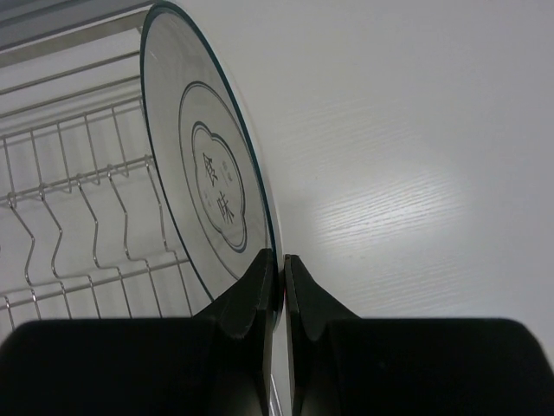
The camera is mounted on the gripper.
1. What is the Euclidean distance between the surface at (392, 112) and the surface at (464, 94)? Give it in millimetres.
Around 77 mm.
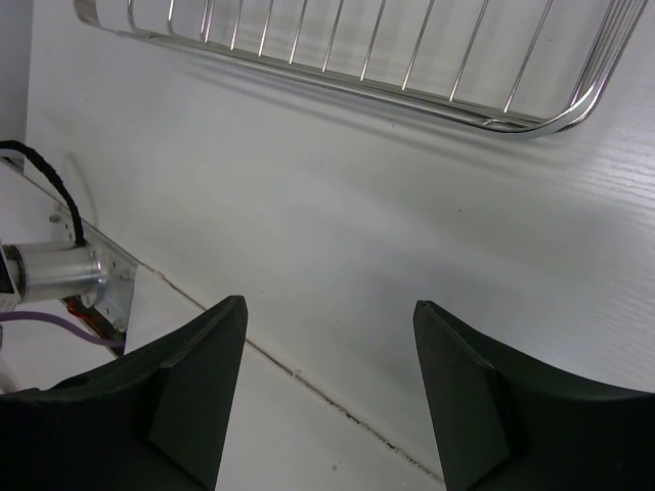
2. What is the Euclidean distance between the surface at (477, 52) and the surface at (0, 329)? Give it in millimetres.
Around 830 mm.
